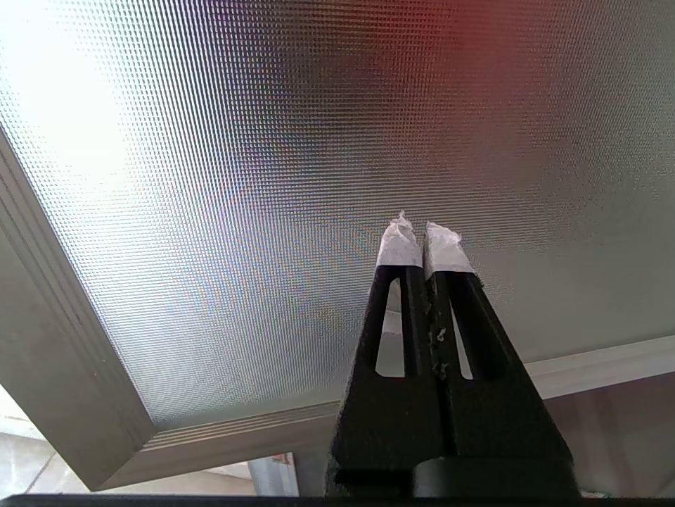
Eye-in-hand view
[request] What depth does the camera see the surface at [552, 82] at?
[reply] 306 millimeters, roughly.
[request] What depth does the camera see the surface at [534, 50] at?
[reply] 293 millimeters, roughly.
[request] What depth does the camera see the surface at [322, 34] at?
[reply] 284 millimeters, roughly.
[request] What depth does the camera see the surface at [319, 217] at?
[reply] 372 millimeters, roughly.
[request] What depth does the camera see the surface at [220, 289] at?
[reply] 408 millimeters, roughly.
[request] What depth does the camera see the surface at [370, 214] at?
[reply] 371 millimeters, roughly.
